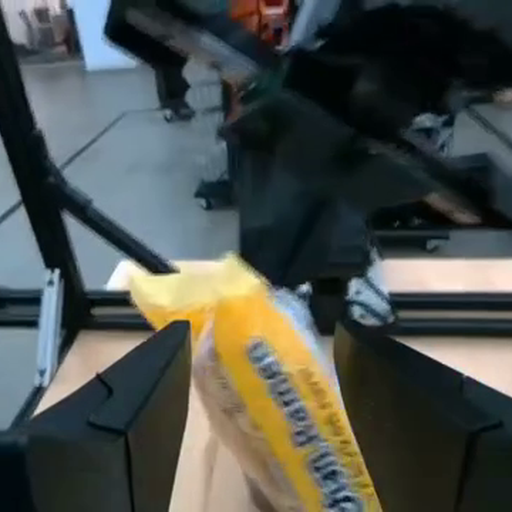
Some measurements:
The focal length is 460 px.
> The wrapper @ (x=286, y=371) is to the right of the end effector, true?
yes
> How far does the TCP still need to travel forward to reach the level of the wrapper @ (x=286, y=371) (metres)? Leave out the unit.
0.030
